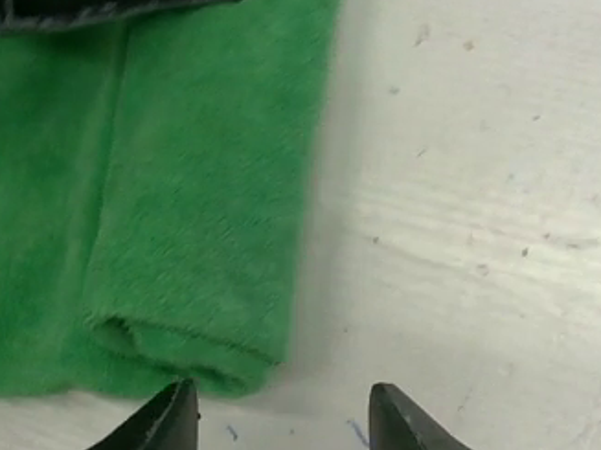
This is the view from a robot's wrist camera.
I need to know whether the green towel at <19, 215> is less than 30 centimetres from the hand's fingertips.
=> Yes
